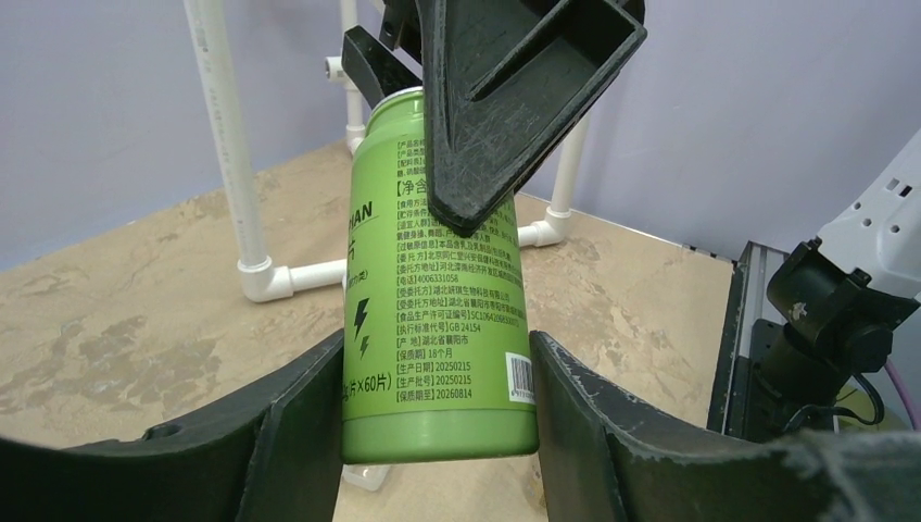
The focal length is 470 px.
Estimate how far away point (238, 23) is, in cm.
65.8
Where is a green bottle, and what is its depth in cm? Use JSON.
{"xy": [436, 380], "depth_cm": 10.3}
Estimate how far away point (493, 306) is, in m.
0.115
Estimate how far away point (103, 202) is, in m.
0.587
